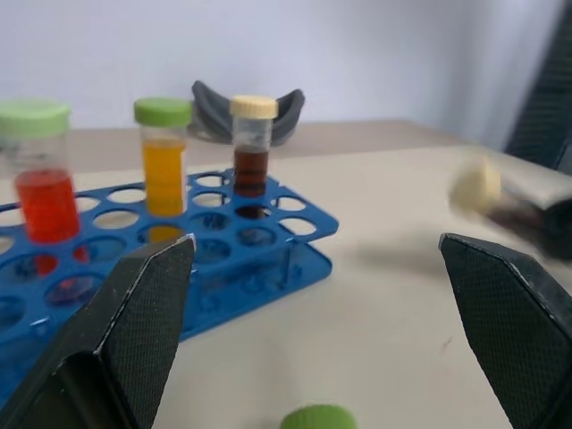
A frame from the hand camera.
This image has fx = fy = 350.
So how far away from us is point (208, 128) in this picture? about 21.8 inches
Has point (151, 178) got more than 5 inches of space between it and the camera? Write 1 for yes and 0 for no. 1
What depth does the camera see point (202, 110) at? about 21.1 inches
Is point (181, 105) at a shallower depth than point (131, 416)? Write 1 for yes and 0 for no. 0
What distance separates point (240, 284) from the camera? about 9.7 inches
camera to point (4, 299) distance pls about 6.4 inches
